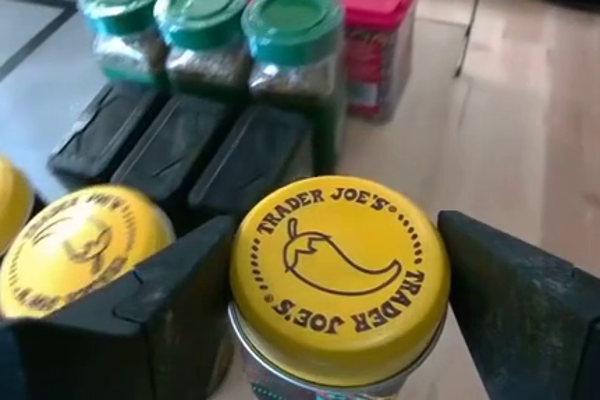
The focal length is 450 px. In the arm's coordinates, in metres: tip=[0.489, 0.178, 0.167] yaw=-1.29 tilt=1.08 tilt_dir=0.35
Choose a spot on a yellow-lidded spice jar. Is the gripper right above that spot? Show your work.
Yellow-lidded spice jar: at (340, 266)
Spot straight below the gripper: (339, 232)
Gap right in the image ≈ 0.000 m
Gap up in the image ≈ -0.017 m
Image right, in the arm's axes = (cos(yaw), sin(yaw)) = (cos(-1.29), sin(-1.29)) = (0.277, -0.961)
Image up, in the arm's axes = (-sin(yaw), cos(yaw)) = (0.961, 0.277)
Move = gap right × image right + gap up × image up = 0.000 × (0.277, -0.961) + (-0.017) × (0.961, 0.277) = (-0.016, -0.005) m
Target = tip + move = (0.489, 0.178) + (-0.016, -0.005) = (0.473, 0.173) m
Distance to move = √((-0.016)² + (-0.005)²) = 0.017 m
Lined up (within 0.02 m)? 0.017 < 0.02, so yes
